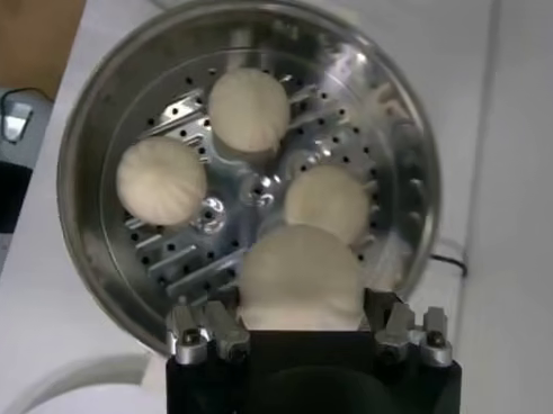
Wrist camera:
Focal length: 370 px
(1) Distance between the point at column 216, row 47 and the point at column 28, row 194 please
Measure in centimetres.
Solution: 31 cm
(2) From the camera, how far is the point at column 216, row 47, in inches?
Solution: 14 in
